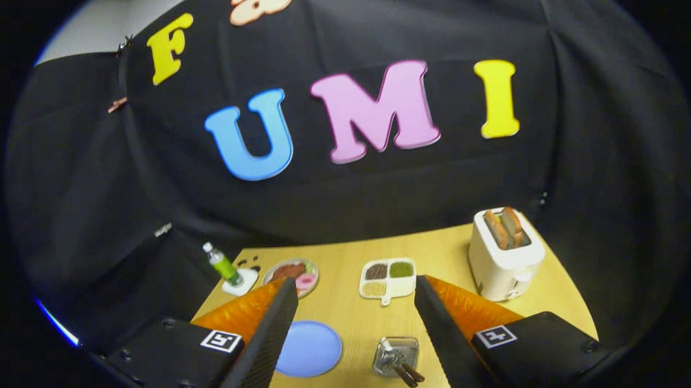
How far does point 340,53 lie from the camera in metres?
0.616

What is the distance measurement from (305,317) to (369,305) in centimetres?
17.8

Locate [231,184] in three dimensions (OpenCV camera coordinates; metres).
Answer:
(-0.443, -0.038, 0.863)

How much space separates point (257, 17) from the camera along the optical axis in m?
0.567

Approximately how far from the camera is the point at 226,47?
623mm

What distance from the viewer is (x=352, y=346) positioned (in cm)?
44.0

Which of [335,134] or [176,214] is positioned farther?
[176,214]

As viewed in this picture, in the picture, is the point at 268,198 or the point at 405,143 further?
the point at 268,198

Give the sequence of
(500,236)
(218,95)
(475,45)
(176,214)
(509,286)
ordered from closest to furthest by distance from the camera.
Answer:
1. (509,286)
2. (500,236)
3. (475,45)
4. (218,95)
5. (176,214)

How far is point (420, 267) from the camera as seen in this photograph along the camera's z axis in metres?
0.645

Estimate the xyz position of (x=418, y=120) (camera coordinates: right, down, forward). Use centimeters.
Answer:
(22.2, -26.0, 68.4)

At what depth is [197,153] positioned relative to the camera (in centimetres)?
82.0

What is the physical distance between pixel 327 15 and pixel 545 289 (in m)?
1.074

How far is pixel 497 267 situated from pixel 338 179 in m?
0.573

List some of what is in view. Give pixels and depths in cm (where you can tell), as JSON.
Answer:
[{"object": "wire holder", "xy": [395, 355]}, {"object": "green bottle", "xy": [221, 264], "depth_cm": 70.3}, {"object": "divided tray", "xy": [387, 279], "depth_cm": 62.0}, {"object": "food dish", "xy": [306, 278], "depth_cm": 72.1}, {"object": "toaster", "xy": [504, 253], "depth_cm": 38.0}, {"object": "blue plate", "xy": [309, 349], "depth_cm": 45.1}]

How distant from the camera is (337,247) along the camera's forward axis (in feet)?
2.916

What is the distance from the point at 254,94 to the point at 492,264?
854mm

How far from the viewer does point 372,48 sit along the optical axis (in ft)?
1.966
